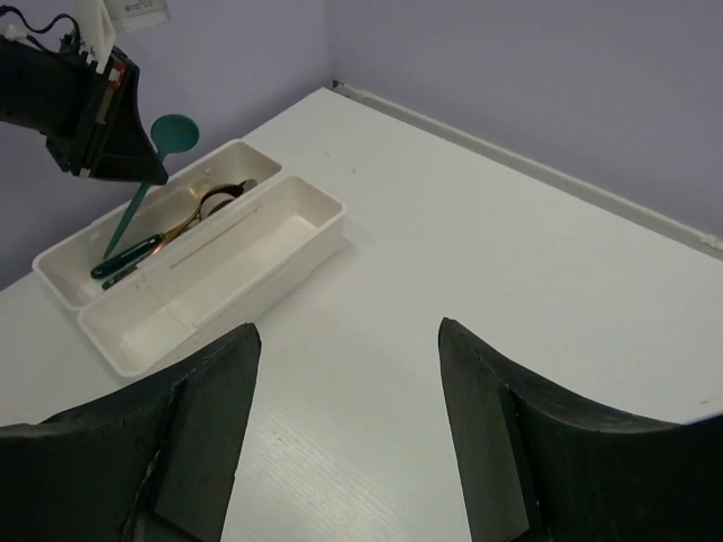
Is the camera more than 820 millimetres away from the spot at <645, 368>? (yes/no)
no
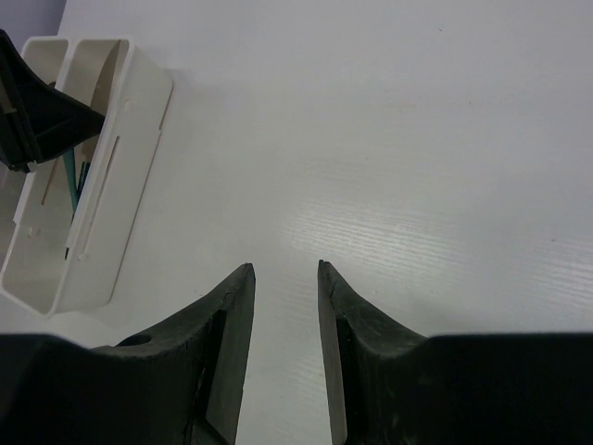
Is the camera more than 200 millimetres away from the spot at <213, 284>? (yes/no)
yes
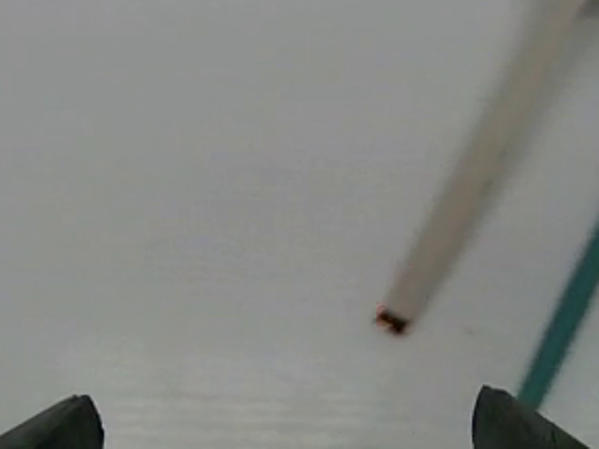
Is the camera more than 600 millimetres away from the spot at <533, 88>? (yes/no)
no
